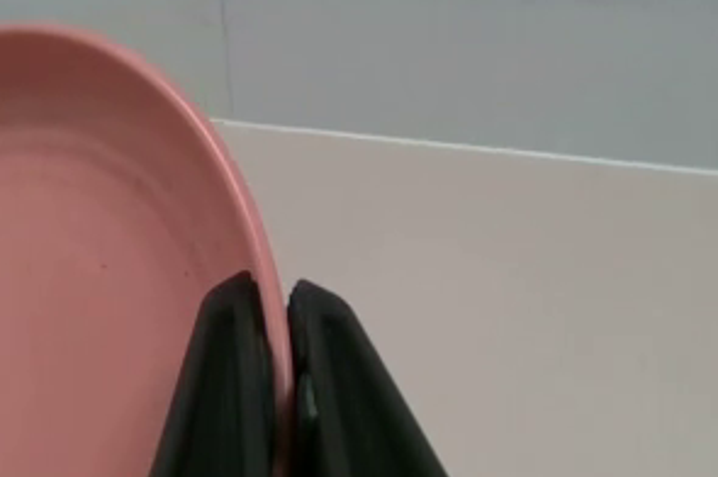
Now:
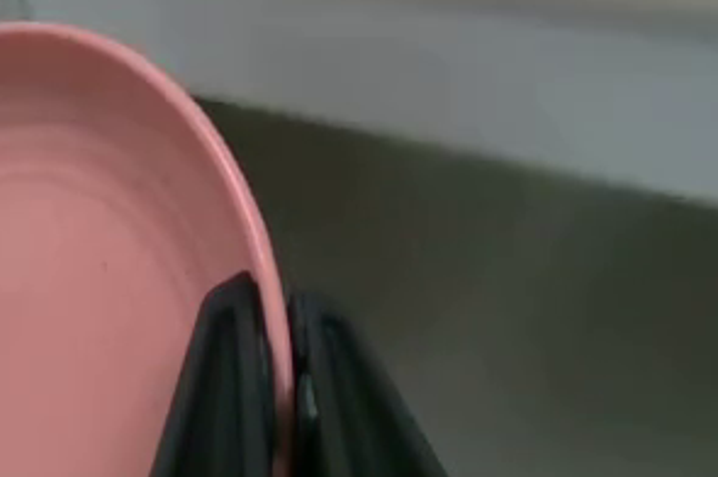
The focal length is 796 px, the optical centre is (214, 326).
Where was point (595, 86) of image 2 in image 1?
out of view
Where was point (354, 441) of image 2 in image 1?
on the gripper
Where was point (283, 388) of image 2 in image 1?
on the gripper
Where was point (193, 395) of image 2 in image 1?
on the gripper
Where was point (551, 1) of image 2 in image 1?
out of view
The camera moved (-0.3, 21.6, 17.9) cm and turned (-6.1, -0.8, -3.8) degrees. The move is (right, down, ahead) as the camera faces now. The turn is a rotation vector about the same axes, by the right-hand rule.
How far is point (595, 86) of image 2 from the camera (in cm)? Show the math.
Match in image 1: out of view, so can't triangulate
Estimated depth: about 16.3 cm
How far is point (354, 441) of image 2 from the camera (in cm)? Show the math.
Match in image 1: it moves with the camera, so can't triangulate
Estimated depth: about 9.5 cm
